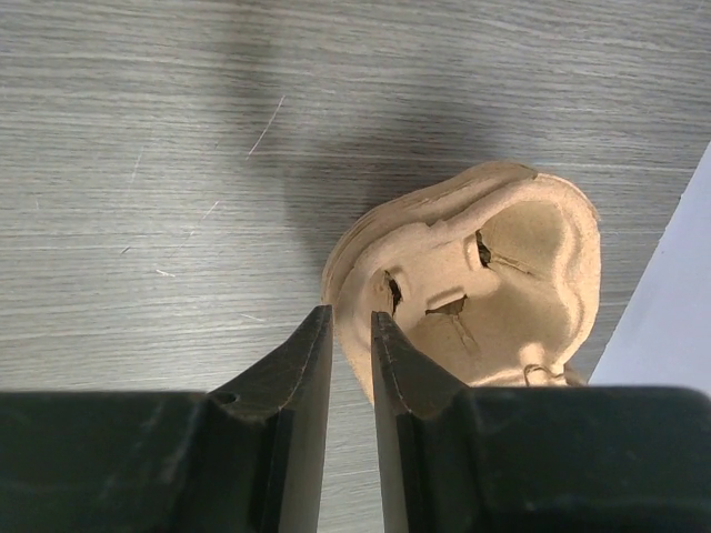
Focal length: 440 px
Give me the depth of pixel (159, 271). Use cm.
19.7 cm
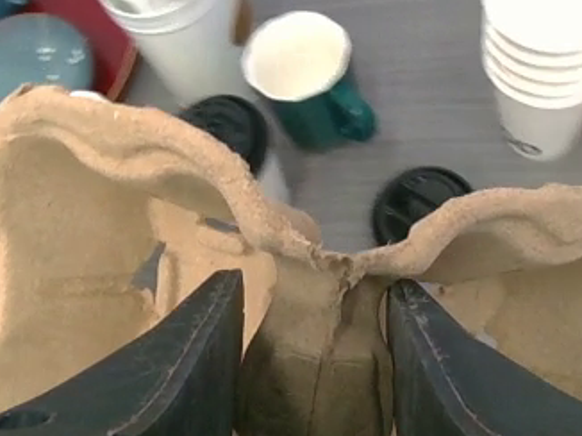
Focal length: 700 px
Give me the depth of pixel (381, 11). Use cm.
68.9 cm
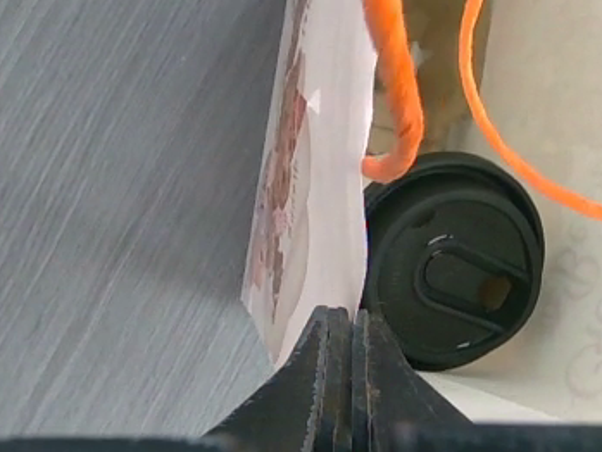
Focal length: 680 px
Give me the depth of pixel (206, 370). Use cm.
39.4 cm
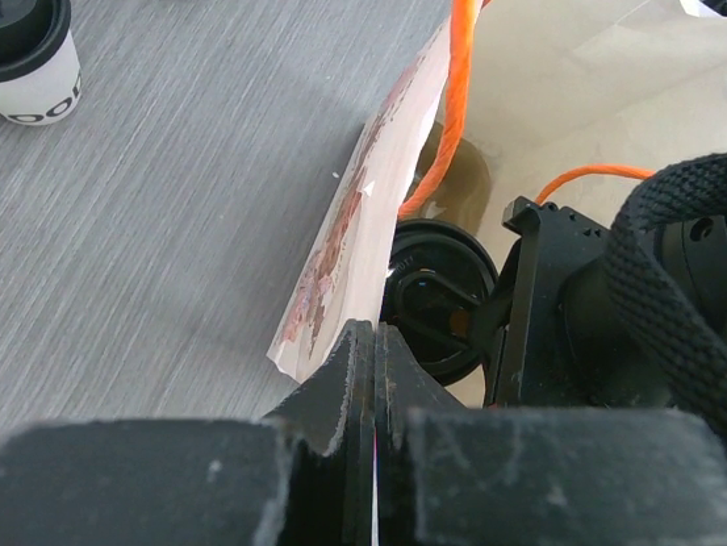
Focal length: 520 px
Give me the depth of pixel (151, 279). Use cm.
37.3 cm
